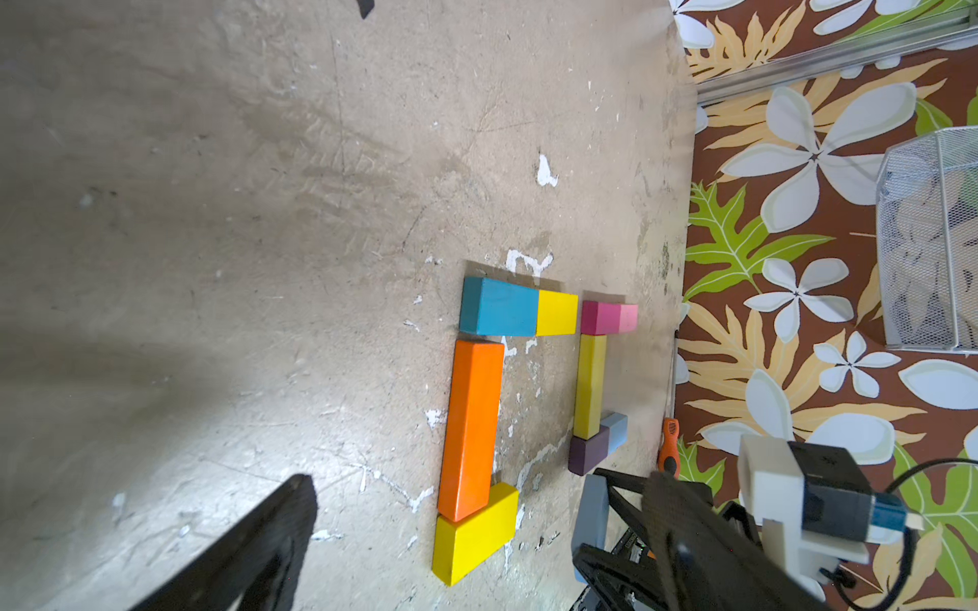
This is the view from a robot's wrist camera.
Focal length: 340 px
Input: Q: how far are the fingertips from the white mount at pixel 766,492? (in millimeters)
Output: Roughly 161 millimeters.
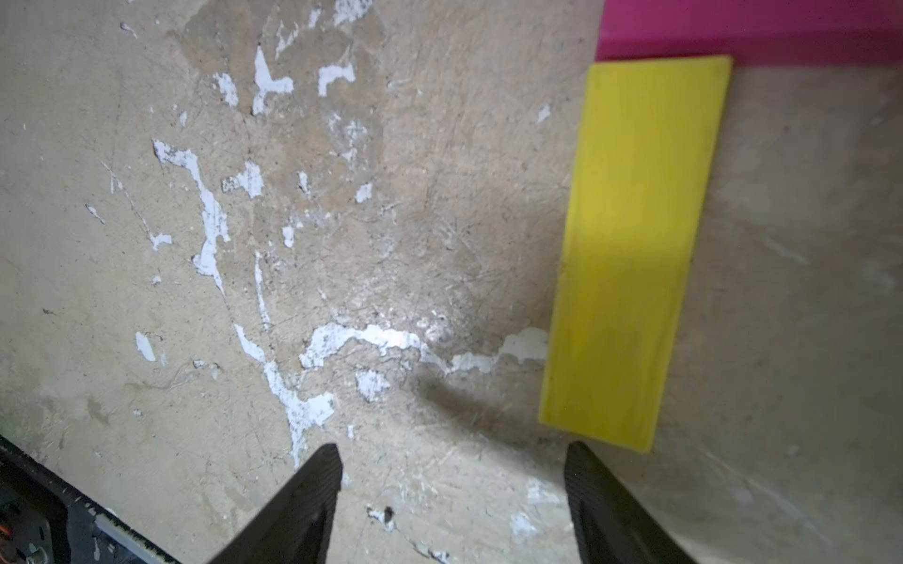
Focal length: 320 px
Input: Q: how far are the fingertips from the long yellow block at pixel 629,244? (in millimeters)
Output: Roughly 75 millimeters.
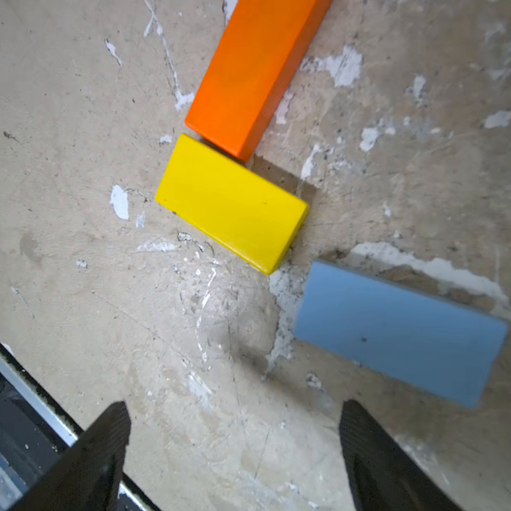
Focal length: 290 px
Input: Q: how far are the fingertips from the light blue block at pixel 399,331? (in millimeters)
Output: Roughly 62 millimeters.
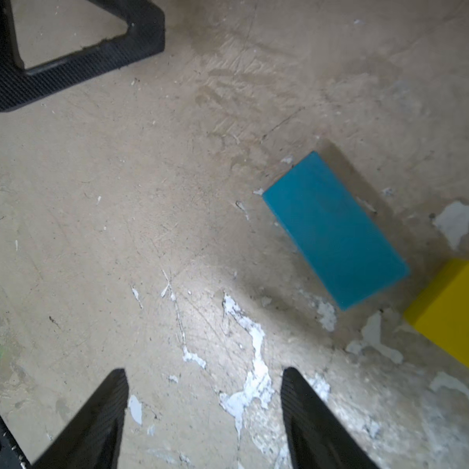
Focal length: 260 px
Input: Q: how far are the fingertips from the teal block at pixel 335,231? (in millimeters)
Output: Roughly 78 millimeters.
